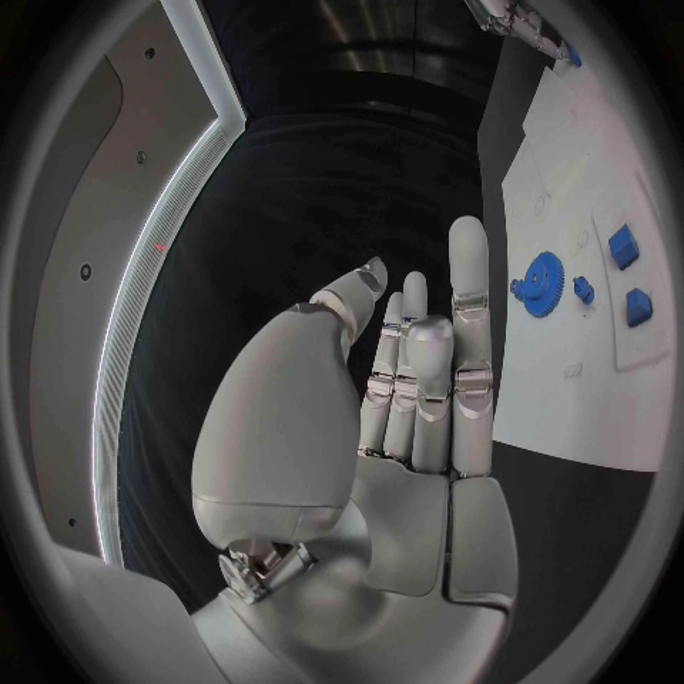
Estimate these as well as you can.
### Judge whether pixel <248, 245> lies more than 0.97 m away from the camera. Return JSON.
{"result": false}

### Report the depth value at pixel <292, 292>. (Unit: metres) Return JSON.
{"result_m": 0.610}

### Say the depth of pixel <220, 230>. (Unit: metres) Return JSON.
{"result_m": 0.728}

### How far back from the lens is pixel <302, 251> (metres)? Return JSON.
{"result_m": 0.633}

